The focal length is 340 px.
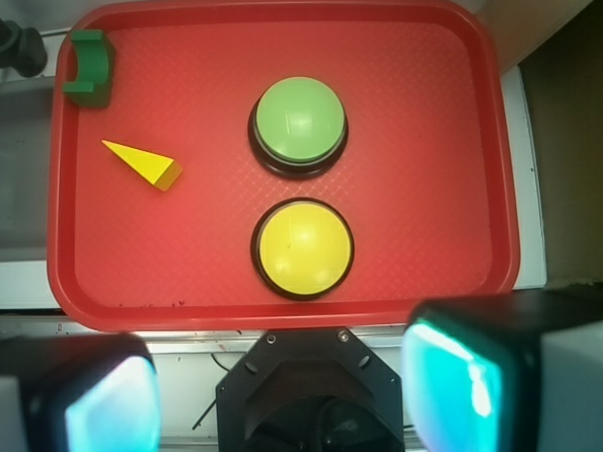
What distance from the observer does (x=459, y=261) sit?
300 mm

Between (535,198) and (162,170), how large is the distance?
0.334 metres

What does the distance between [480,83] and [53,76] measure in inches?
16.01

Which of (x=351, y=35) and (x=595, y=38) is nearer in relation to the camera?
(x=595, y=38)

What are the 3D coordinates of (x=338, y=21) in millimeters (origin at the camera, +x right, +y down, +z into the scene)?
(36, -193, 313)

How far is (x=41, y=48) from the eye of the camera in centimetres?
28.0

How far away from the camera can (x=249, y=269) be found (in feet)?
0.937

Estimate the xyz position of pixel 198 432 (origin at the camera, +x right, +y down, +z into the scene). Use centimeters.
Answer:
(-8.9, 17.8, 27.3)

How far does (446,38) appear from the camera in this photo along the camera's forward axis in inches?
12.60

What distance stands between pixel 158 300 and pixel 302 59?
0.252 m

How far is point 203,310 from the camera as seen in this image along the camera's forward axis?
0.275 metres

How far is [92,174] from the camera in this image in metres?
0.283

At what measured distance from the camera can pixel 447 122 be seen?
0.312 meters

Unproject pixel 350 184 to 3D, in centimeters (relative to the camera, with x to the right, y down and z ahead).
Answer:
(4.3, -3.6, 29.9)

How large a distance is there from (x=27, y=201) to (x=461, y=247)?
39.9 cm

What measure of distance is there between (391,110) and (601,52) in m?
0.167

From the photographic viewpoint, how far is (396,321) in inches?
11.03

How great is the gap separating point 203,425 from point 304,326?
124 millimetres

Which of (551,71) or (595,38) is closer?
(595,38)

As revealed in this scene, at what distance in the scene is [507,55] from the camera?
1.000 ft
